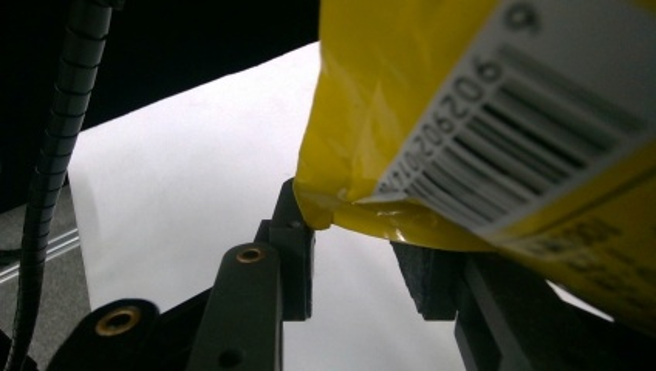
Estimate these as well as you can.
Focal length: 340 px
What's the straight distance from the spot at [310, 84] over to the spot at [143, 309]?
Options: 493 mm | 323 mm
323 mm
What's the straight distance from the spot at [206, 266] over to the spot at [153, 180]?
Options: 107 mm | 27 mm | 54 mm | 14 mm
107 mm
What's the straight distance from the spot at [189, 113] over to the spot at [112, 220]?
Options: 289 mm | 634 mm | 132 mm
132 mm
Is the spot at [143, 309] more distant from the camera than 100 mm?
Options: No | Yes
No
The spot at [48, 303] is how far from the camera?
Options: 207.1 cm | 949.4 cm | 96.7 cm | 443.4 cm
96.7 cm
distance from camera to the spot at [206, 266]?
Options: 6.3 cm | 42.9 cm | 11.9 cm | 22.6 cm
22.6 cm
